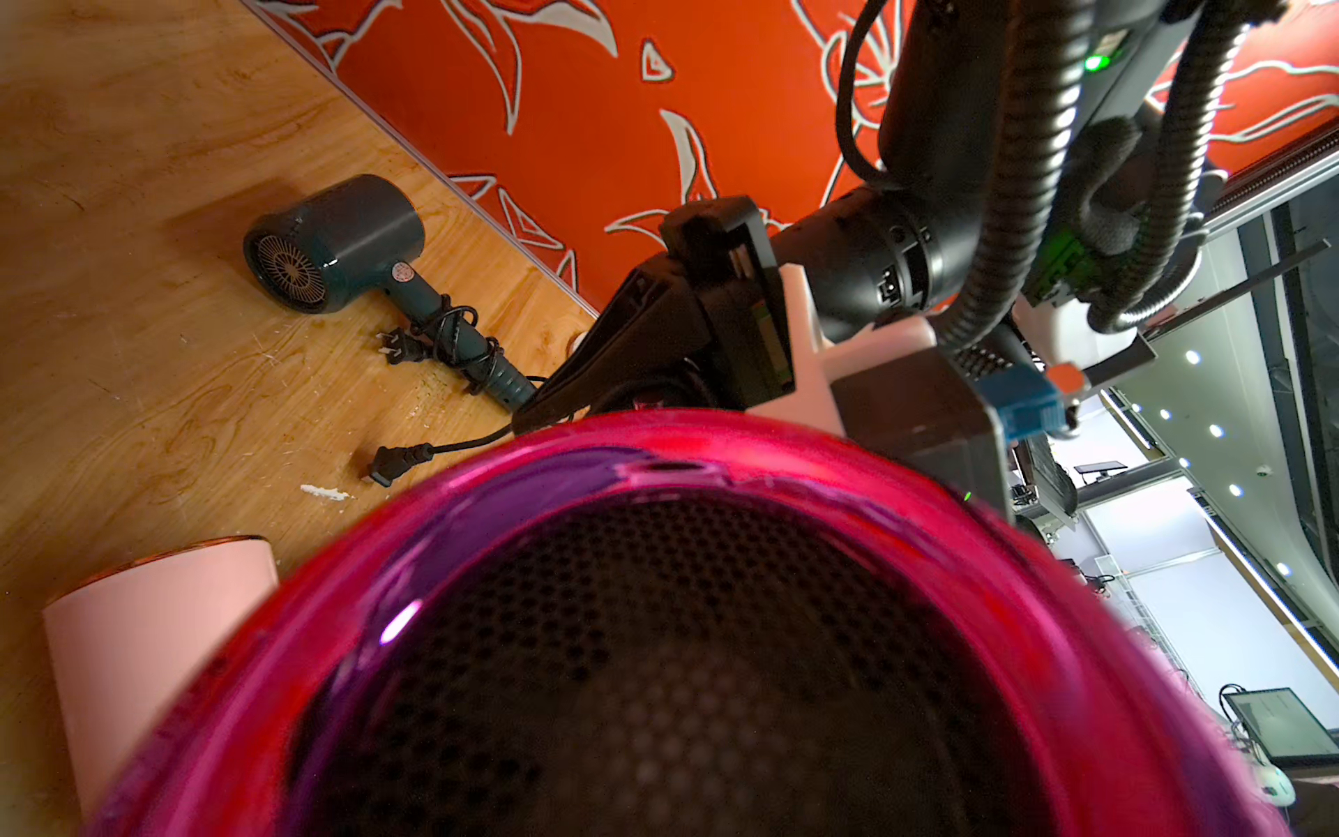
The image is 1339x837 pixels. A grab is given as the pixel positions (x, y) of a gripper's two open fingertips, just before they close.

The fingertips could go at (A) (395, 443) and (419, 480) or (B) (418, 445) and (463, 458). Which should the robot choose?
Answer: A

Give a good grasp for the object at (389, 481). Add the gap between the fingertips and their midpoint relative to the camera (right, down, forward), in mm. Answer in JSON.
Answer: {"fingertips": [[412, 439], [436, 476]], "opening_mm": 34, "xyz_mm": [-208, 41, 385]}

